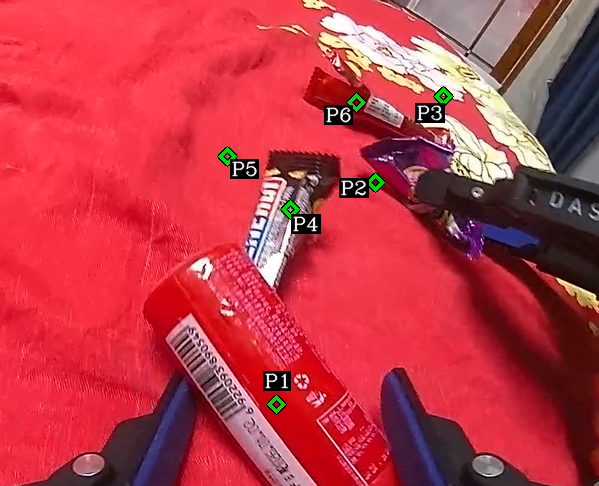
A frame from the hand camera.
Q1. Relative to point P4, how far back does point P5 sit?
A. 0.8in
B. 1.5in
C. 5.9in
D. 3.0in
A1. B.

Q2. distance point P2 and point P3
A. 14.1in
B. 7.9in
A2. B.

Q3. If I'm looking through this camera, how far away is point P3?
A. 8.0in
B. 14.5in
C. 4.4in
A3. B.

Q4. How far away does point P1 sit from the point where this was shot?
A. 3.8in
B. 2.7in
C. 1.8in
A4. A.

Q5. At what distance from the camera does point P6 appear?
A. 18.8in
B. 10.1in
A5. B.

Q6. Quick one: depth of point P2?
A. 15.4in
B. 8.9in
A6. B.

